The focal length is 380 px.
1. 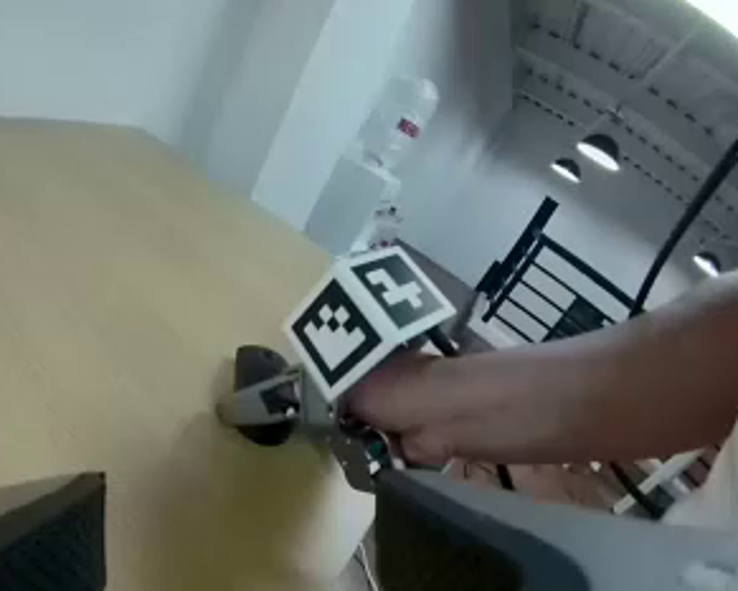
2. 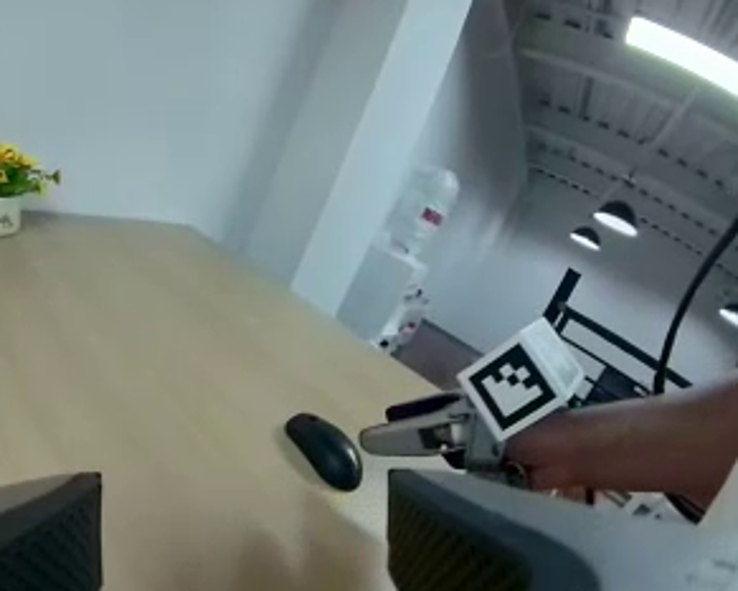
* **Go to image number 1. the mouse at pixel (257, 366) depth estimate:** 14 inches
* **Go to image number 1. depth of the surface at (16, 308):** 10 inches
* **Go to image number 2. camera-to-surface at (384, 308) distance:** 78 inches
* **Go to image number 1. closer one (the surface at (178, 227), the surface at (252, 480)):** the surface at (252, 480)
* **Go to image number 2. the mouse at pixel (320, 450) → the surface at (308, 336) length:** 14 inches
